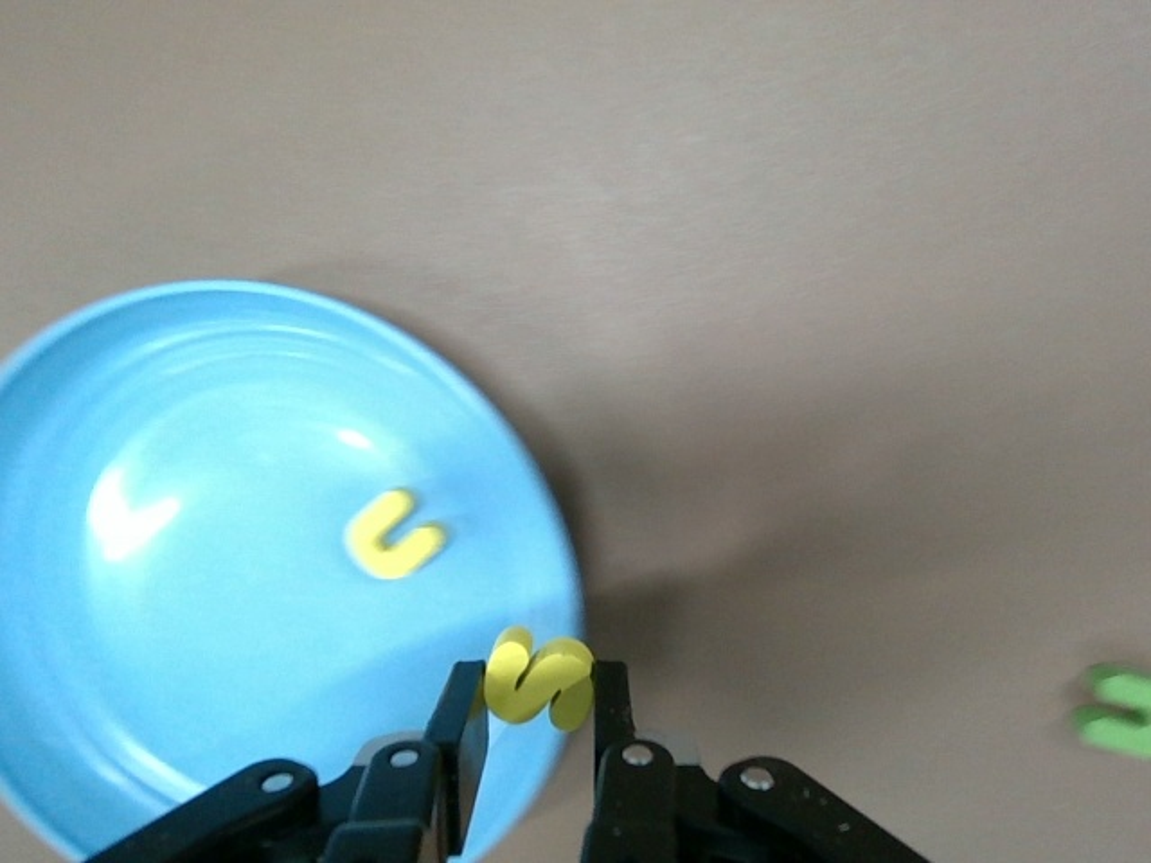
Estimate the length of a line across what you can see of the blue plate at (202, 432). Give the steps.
Real size ≈ 15.9 cm
Opposite edges: (167, 287), (318, 772)
Size in the image = sqrt((318 - 167)^2 + (772 - 287)^2) = 508 px
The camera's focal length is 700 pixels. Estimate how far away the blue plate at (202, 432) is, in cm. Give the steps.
Distance = focal length * real size / size in the image = 700 * 15.9 / 508 = 21.9 cm
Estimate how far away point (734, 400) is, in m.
0.208
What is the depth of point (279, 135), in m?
0.207
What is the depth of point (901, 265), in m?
0.199
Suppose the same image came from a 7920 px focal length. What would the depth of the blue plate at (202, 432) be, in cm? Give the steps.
Distance = focal length * real size / size in the image = 7920 * 15.9 / 508 = 247.9 cm
